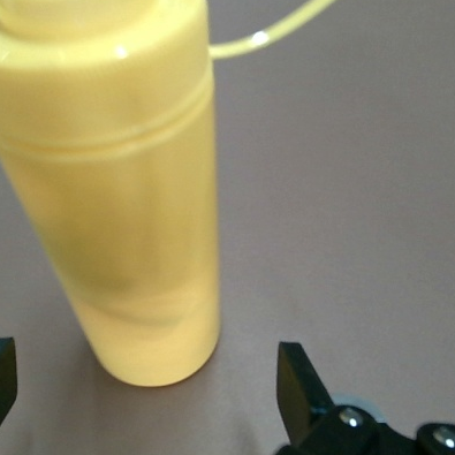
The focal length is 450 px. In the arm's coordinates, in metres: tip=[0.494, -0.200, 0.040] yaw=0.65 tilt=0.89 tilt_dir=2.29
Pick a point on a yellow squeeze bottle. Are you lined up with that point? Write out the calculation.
Yellow squeeze bottle: at (81, 46)
Spot straight below the gripper: (150, 351)
Error right in the image ~ 0.001 m
Error up in the image ~ 0.011 m
Image right, in the arm's axes = (cos(yaw), sin(yaw)) = (cos(0.65), sin(0.65)) = (0.796, 0.605)
Image up, in the arm's axes = (-sin(yaw), cos(yaw)) = (-0.605, 0.796)
Move = error right * image right + error up * image up = 0.001 * (0.796, 0.605) + 0.011 * (-0.605, 0.796) = (-0.006, 0.009) m
Goal = tip + move = (0.494, -0.200) + (-0.006, 0.009) = (0.488, -0.191) m
Length of the move = sqrt((-0.006)**2 + 0.009**2) = 0.011 m
Lined up (within 0.02 m)? 0.011 < 0.02, so yes
